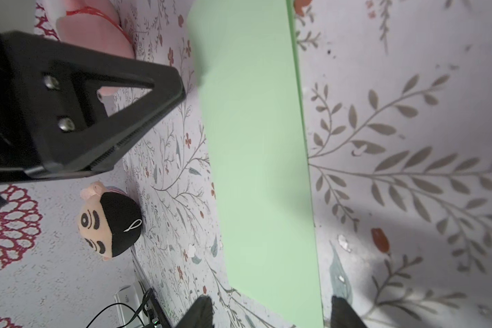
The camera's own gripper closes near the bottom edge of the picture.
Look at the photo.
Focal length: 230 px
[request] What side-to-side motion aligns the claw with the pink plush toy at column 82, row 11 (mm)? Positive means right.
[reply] -235
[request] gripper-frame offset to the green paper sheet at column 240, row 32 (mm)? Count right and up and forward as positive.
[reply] [-17, 99, 101]
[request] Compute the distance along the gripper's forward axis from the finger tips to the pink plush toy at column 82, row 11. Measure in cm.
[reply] 28.8
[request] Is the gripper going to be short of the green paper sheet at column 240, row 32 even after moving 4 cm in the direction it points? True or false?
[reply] true
